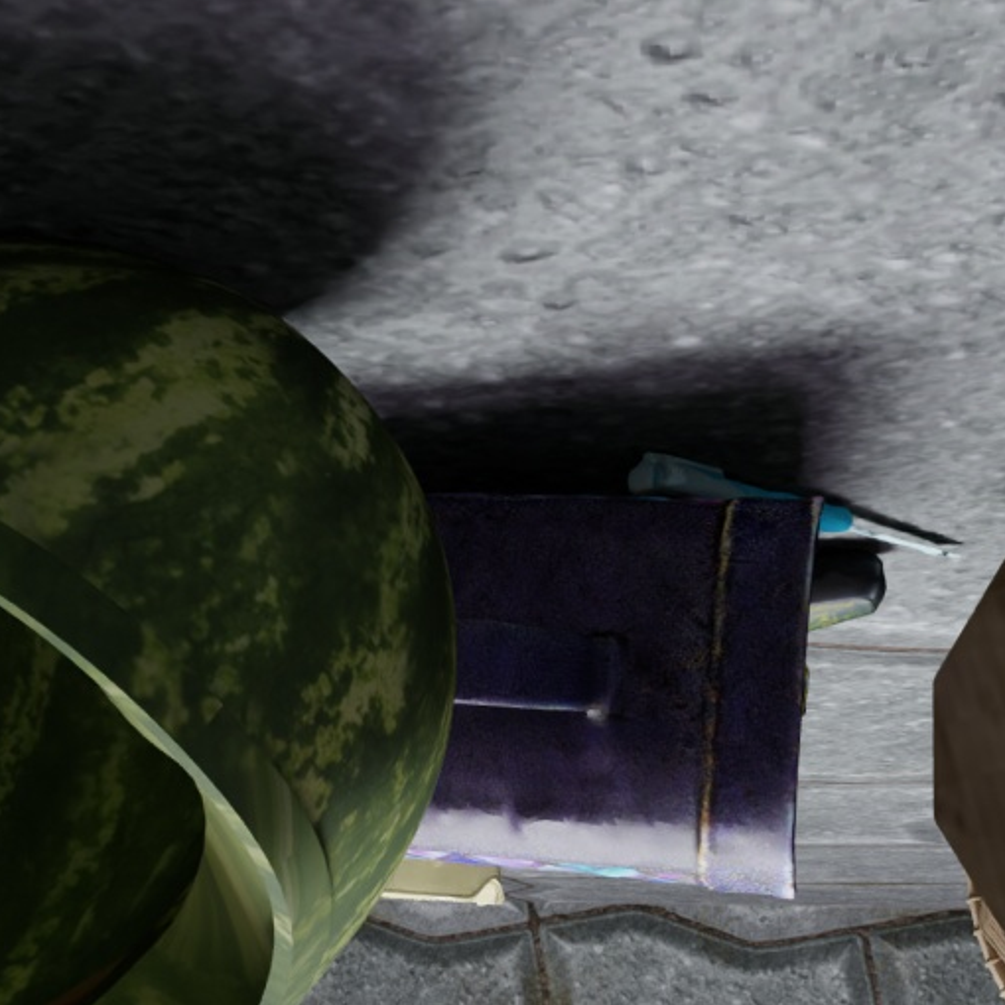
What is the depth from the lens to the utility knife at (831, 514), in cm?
64.0
